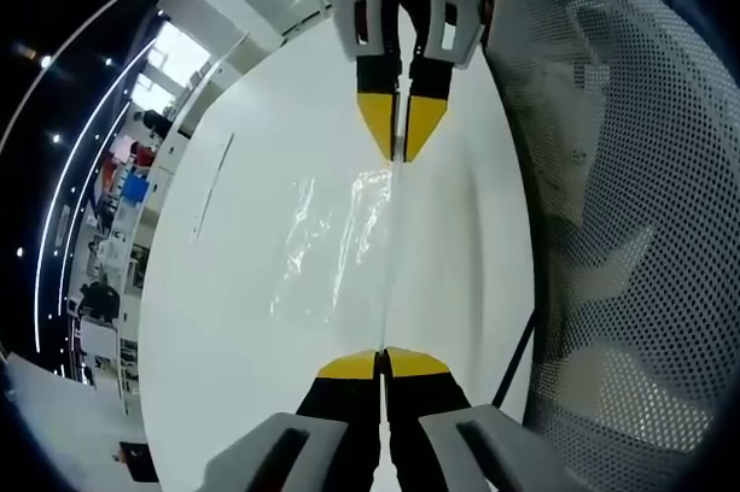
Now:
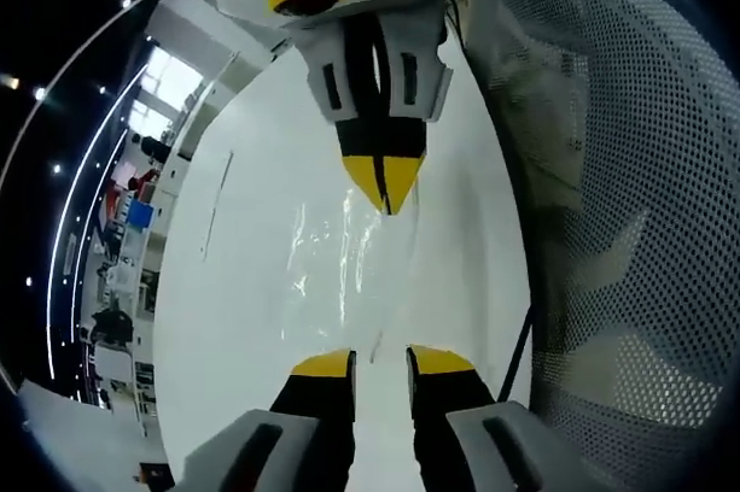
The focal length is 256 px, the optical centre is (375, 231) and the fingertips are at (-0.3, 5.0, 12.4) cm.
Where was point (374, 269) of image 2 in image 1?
[377, 252]
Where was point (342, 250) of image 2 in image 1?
[344, 236]
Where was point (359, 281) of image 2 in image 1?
[359, 261]
